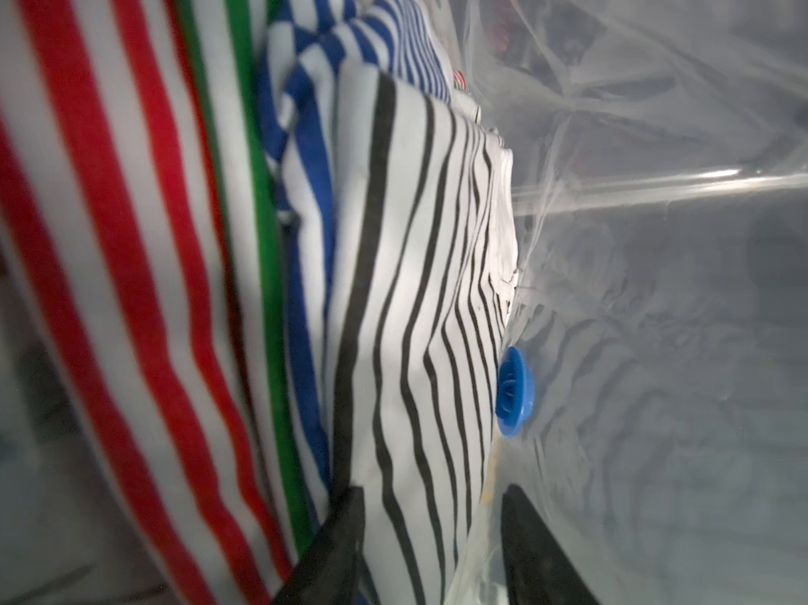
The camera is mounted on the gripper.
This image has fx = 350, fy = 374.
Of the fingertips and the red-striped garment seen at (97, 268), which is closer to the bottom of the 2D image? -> The fingertips.
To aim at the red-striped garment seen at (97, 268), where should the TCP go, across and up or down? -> Left by 4.9 cm, up by 7.0 cm.
